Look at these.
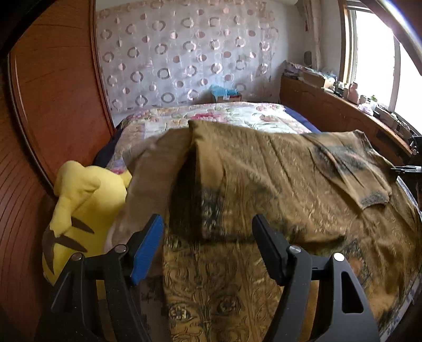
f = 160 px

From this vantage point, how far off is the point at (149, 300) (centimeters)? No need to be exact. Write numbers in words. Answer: eleven centimetres
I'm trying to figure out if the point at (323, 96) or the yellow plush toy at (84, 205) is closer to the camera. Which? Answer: the yellow plush toy at (84, 205)
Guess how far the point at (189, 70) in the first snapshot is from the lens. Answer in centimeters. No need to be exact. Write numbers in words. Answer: one hundred fifty-two centimetres
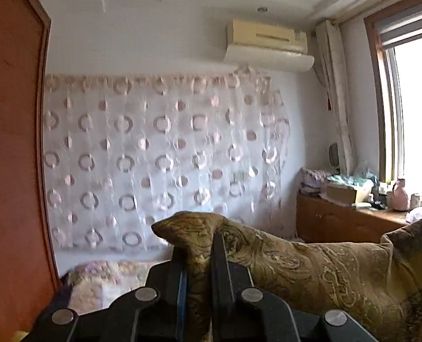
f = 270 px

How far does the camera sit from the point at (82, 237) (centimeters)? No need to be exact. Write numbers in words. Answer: one hundred ninety-three centimetres
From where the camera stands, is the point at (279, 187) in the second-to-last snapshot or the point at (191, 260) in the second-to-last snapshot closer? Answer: the point at (191, 260) in the second-to-last snapshot
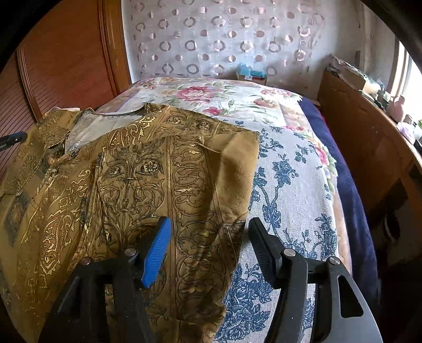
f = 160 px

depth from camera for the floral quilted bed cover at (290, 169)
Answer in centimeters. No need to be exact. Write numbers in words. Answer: seventeen centimetres
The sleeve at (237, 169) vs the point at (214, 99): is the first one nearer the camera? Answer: yes
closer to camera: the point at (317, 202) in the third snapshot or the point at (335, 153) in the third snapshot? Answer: the point at (317, 202) in the third snapshot
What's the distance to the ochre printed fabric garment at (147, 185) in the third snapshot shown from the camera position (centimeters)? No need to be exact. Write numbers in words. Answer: fourteen centimetres
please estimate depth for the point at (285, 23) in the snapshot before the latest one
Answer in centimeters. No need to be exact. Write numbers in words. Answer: two hundred twenty-nine centimetres
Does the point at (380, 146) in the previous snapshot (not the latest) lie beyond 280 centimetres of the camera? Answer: no
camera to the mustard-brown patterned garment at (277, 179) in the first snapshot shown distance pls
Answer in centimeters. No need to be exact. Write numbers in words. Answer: twenty centimetres
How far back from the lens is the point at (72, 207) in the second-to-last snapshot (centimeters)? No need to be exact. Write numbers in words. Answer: one hundred ninety centimetres
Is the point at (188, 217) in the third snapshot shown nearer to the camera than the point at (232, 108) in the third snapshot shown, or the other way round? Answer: the point at (188, 217) in the third snapshot shown
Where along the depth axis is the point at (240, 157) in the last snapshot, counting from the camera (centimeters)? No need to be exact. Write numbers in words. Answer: fifteen centimetres
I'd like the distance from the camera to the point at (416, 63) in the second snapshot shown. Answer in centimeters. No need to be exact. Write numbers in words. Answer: one hundred fifty-two centimetres
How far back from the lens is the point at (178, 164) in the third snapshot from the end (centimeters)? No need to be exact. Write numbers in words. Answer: twenty-one centimetres
